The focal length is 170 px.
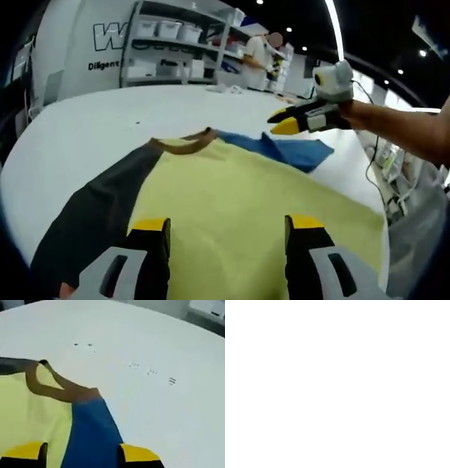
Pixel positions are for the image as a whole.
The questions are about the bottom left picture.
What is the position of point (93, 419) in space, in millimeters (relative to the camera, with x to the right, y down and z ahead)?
(-23, 46, 208)

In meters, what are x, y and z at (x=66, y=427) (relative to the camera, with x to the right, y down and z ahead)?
(-0.055, 0.055, 0.194)

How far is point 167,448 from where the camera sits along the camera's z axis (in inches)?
7.80

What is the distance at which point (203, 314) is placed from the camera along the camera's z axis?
1493 mm

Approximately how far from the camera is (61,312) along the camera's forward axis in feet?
1.884

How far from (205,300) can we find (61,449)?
199.7 cm

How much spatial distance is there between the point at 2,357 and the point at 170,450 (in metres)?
0.347

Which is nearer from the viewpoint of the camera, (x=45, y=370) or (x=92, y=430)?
(x=92, y=430)

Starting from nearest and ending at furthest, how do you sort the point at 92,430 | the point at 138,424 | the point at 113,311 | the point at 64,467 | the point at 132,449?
the point at 132,449
the point at 64,467
the point at 92,430
the point at 138,424
the point at 113,311

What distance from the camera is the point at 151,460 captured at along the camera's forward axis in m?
0.089

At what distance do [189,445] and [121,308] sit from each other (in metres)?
0.695

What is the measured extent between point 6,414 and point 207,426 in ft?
0.991

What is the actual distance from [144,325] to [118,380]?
0.360 meters

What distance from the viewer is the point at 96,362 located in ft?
1.079

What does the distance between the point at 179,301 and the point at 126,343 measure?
7.046 ft

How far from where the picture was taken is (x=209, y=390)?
12.30 inches

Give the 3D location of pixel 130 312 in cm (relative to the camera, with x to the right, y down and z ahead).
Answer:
(9.3, -32.0, 70.2)

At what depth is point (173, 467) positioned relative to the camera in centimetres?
17.7

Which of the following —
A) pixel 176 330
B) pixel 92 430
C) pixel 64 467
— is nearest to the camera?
pixel 64 467

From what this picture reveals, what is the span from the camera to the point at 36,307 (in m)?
0.618

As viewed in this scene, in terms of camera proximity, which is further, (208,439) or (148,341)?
(148,341)

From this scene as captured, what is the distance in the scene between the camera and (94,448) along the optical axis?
17.9 cm

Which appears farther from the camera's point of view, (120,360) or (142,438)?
(120,360)
